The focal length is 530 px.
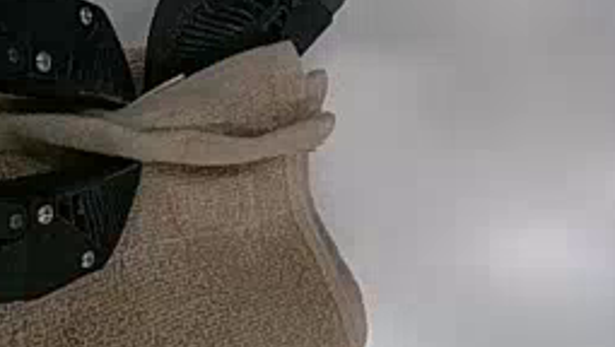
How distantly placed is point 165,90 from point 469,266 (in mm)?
290

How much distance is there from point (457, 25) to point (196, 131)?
0.24 meters

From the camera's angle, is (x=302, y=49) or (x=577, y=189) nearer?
(x=302, y=49)

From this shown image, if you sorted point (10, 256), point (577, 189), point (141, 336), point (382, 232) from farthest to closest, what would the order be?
point (577, 189) > point (382, 232) > point (141, 336) > point (10, 256)

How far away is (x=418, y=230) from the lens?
357 millimetres

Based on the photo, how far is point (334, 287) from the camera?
0.25m

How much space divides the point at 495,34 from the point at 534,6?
6.2cm

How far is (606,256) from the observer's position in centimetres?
55.5

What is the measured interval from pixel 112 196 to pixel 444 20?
273mm

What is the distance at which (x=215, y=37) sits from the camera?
0.632 ft

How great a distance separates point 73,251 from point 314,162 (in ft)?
0.55

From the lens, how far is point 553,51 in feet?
1.47

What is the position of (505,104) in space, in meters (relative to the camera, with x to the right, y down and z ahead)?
(0.156, -0.054, 0.407)

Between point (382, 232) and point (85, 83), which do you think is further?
point (382, 232)

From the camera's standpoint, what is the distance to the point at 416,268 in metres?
0.36

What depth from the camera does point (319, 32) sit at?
212mm

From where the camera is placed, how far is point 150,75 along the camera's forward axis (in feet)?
0.66

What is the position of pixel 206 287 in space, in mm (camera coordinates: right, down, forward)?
(-41, 46, 217)

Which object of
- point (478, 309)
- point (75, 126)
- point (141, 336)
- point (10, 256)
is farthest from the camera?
point (478, 309)

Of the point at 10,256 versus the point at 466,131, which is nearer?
the point at 10,256

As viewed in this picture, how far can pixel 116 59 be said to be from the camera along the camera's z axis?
157mm

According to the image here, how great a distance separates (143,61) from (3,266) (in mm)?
103

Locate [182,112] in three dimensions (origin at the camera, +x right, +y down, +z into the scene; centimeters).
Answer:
(-4.6, -2.3, 19.0)
